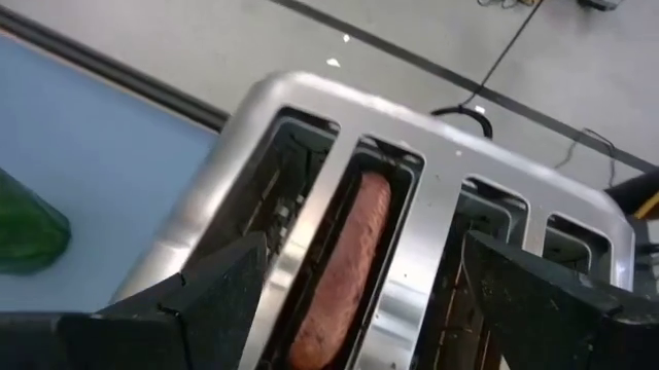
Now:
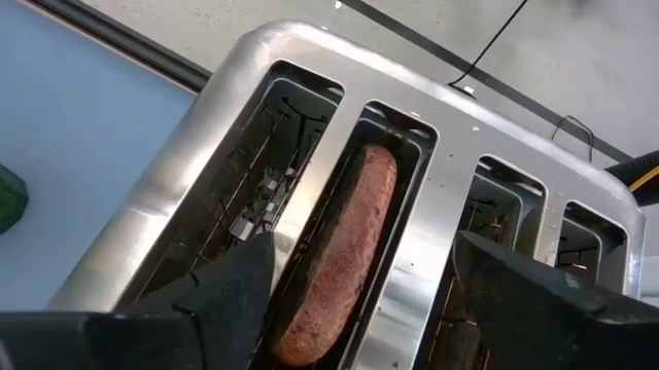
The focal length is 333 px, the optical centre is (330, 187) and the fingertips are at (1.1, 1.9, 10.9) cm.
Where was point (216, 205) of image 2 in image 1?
[234, 232]
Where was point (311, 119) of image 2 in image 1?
[315, 152]
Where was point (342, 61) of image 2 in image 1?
[338, 102]
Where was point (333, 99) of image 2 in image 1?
[332, 134]
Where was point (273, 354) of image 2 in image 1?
[288, 360]
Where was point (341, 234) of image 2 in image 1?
[339, 250]
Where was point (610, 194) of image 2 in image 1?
[592, 206]
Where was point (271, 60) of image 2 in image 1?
[277, 105]
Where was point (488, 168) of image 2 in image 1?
[475, 187]
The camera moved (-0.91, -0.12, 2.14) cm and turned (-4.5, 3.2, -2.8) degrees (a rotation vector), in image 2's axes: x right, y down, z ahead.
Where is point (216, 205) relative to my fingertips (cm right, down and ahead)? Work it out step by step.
In image 1: (234, 232)
Lens distortion: small
Without the rotation = (234, 232) rotated by (4.5, -3.2, 2.8) degrees = (213, 201)
Shift in y = 201 - 205 = -4 px, too small to triangulate
Estimated depth ≈ 14.7 cm
Right of the camera = (x - centre x) × depth / focal length = (216 - 330) × 14.7 / 333 = -5.0 cm
Down from the camera = (y - centre y) × depth / focal length = (205 - 187) × 14.7 / 333 = 0.8 cm
From the fingertips = (right, down, depth) - fingertips = (-5.0, 0.8, 14.7) - (1.1, 1.9, 10.9) = (-6.1, -1.1, 3.8) cm
Is that point where the fingertips would close? no
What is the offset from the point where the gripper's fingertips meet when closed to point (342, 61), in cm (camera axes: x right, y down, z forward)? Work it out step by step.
In image 1: (338, 102)
Lens distortion: small
Without the rotation = (338, 102) rotated by (4.5, -3.2, 2.8) degrees = (324, 74)
Shift in x = 324 - 342 = -18 px
Pixels from centre = 324 - 330 = -6 px
Depth = (focal length × move right - pixels from centre × move ahead) / shift = (333 × (-0.91) - (-6) × 2.14) / (-18) = (-303.03 - (-12.84)) / (-18) = -290.19 / (-18) = 16.1 cm
Right of the camera = (x - centre x) × depth / focal length = (342 - 330) × 16.1 / 333 = 0.6 cm
Down from the camera = (y - centre y) × depth / focal length = (61 - 187) × 16.1 / 333 = -6.1 cm
From the fingertips = (right, down, depth) - fingertips = (0.6, -6.1, 16.1) - (1.1, 1.9, 10.9) = (-0.5, -8.0, 5.2) cm
Is that point where the fingertips would close? no
